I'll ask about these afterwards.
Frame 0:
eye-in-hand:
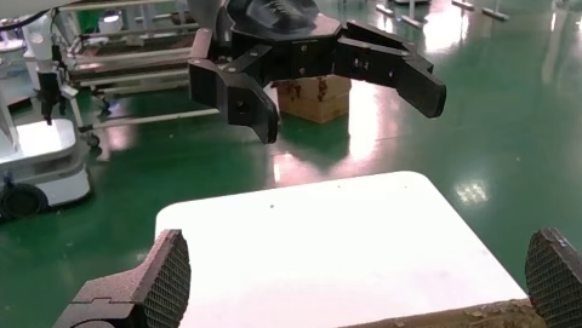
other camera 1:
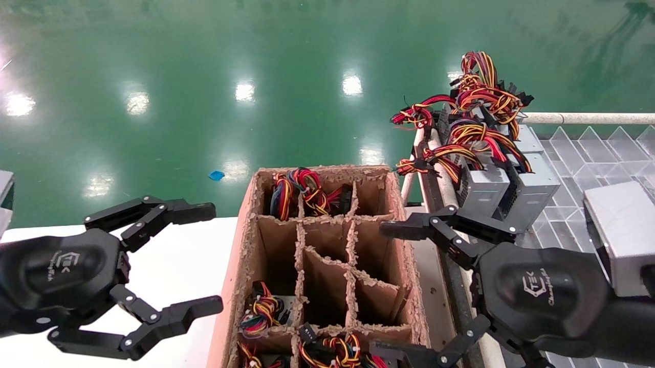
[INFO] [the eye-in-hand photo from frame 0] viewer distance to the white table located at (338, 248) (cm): 85.3
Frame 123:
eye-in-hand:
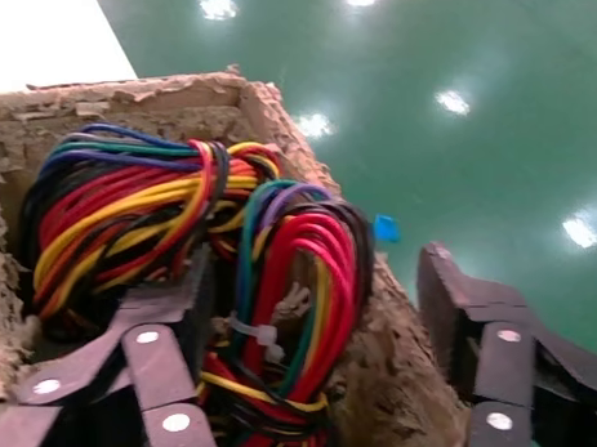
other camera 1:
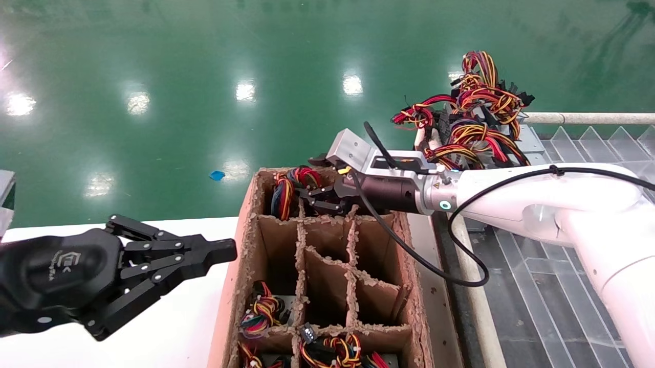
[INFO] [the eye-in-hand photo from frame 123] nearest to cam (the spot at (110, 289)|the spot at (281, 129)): spot at (110, 289)
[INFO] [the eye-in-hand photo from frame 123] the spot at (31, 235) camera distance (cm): 15.3
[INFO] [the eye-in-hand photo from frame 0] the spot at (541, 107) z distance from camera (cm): 273.6
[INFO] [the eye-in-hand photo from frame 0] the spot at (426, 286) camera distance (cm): 75.9
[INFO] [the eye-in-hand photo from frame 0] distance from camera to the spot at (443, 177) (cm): 218.1
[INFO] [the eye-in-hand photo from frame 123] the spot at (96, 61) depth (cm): 53.9
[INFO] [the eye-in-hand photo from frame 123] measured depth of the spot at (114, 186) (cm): 14.5
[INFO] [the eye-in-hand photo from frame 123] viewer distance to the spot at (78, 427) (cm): 9.5
